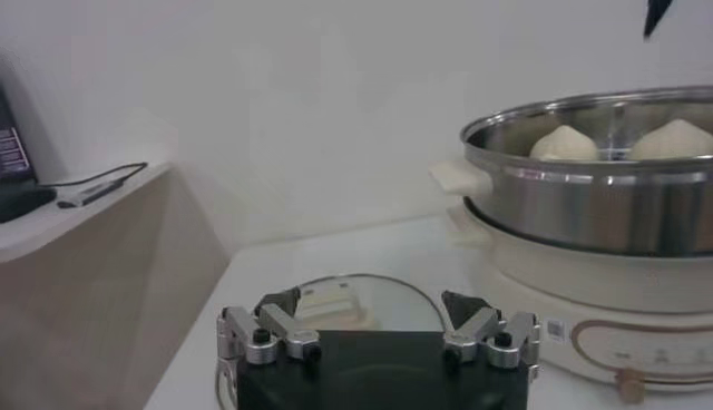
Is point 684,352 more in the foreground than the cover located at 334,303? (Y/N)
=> Y
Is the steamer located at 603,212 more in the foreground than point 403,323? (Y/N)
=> Y
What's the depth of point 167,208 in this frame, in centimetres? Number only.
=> 71.9
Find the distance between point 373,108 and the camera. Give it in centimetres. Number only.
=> 64.9
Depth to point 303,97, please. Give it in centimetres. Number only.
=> 64.1
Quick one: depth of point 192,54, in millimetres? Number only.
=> 613
